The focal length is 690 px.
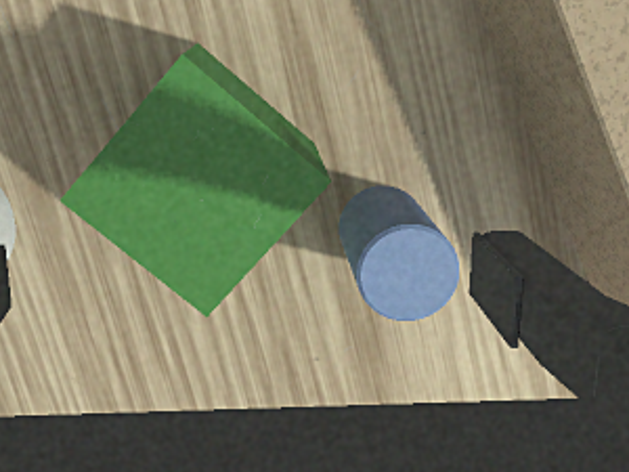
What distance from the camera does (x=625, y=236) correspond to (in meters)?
0.177

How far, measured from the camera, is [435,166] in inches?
8.35

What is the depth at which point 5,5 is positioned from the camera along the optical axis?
18.5 cm

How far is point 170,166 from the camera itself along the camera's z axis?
0.158m

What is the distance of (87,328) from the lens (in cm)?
22.0

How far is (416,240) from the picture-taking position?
0.177 meters

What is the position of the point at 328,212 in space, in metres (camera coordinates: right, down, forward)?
(0.004, -0.008, 0.214)

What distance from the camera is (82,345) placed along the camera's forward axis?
0.726ft

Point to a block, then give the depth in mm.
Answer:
(200, 181), 160 mm

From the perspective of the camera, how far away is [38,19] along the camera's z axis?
0.187 meters

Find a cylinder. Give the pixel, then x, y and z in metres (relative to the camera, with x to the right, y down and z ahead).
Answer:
(397, 254), at (0.020, 0.004, 0.178)
